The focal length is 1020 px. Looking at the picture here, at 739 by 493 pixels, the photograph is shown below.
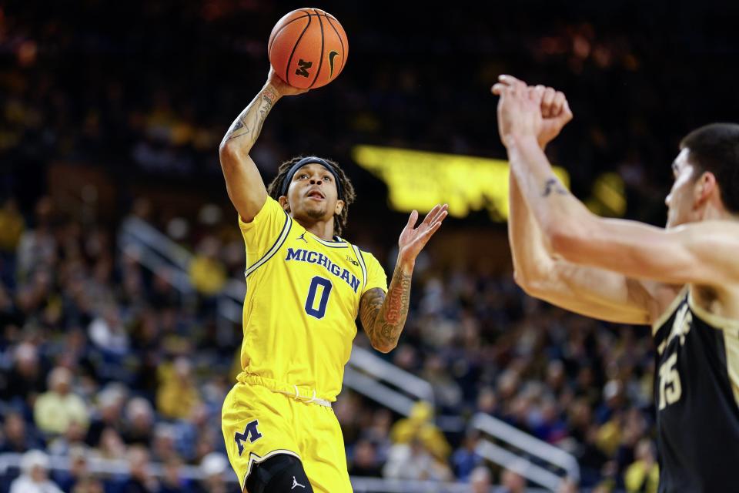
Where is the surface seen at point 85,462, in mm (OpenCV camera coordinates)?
(-2851, 2170, 10242)

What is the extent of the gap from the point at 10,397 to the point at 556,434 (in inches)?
298

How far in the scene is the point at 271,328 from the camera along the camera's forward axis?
16.9 feet

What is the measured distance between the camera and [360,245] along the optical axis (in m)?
21.9

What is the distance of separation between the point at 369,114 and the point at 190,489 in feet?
42.6

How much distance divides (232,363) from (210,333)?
1.02 m

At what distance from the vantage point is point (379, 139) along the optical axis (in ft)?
70.5

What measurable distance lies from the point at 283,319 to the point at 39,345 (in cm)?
838

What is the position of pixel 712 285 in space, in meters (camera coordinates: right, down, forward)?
(1.00, 0.11, 2.97)

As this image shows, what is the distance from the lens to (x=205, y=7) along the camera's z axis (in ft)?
74.8

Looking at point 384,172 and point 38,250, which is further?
point 384,172

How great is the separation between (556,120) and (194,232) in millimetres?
18907

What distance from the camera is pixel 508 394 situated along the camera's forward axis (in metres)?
15.4

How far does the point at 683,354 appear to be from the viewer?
3086 mm

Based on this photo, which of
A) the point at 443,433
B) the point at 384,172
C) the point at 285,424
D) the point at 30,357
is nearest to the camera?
the point at 285,424

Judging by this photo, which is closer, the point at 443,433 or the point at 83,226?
the point at 443,433

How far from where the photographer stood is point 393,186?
21.7m

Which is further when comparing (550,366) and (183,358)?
(550,366)

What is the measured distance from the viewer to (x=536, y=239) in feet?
11.6

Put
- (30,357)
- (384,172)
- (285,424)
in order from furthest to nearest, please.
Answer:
(384,172)
(30,357)
(285,424)

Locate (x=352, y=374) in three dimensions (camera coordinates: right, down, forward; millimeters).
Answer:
(-254, 1968, 15648)

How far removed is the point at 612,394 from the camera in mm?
15266

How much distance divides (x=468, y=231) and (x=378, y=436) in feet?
36.0
